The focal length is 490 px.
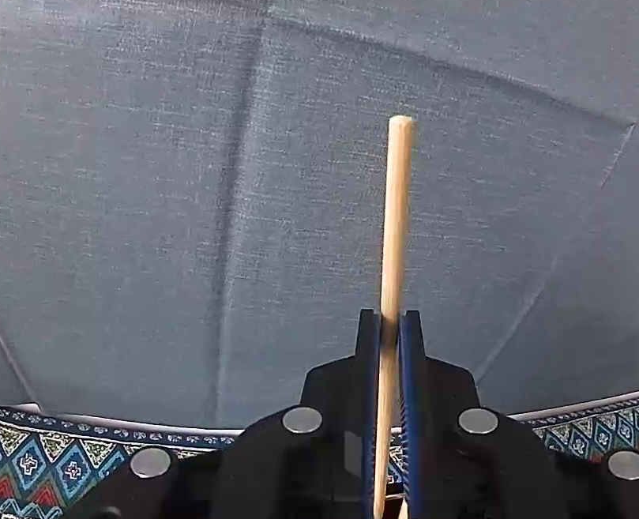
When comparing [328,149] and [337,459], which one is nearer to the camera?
[337,459]

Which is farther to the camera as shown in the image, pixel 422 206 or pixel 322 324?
pixel 322 324

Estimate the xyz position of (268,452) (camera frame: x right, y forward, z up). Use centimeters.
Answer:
(-0.9, 7.6, -3.2)

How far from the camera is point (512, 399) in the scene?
1.354 ft

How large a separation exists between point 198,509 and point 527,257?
0.857ft

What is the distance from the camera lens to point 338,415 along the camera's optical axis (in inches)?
3.45

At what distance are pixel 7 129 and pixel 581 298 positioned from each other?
0.379 metres

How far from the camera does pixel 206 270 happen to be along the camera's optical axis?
254mm

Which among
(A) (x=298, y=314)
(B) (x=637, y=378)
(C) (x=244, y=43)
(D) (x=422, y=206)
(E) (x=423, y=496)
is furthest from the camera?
(B) (x=637, y=378)

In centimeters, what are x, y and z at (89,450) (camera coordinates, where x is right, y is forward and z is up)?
(-18.0, 32.6, -15.0)

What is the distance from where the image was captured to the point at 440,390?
9.1 centimetres

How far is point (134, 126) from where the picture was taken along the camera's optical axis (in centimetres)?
19.5

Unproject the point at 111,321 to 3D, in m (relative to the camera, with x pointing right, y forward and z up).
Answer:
(-0.125, 0.272, -0.039)

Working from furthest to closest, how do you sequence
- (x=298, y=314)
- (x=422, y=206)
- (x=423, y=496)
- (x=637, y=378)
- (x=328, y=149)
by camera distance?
1. (x=637, y=378)
2. (x=298, y=314)
3. (x=422, y=206)
4. (x=328, y=149)
5. (x=423, y=496)

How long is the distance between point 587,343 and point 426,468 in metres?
0.369

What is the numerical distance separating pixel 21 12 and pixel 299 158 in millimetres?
143

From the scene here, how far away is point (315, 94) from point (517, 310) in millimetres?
213

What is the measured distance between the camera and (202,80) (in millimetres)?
186

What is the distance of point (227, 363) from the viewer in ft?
1.024

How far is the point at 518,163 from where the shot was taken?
0.771ft

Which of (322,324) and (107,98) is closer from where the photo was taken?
(107,98)

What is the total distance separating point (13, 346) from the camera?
0.280 meters

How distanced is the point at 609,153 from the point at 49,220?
1.010 feet
